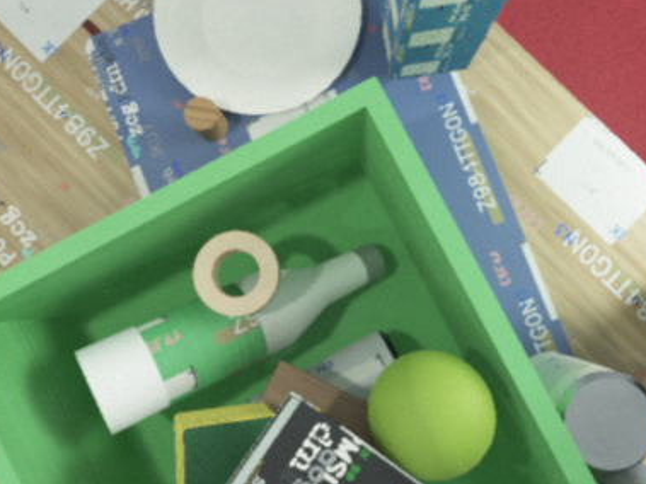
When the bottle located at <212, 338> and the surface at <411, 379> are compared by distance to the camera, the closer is the surface at <411, 379>.
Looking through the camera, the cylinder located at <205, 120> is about 50.3 cm away.
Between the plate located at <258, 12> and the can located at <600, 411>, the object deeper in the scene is the plate.
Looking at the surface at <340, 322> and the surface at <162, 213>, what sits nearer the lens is the surface at <162, 213>.
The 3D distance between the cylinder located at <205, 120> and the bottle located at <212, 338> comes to 17.6 cm.
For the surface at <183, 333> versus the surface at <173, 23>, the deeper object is the surface at <173, 23>.
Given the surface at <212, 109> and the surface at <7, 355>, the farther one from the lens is the surface at <212, 109>.
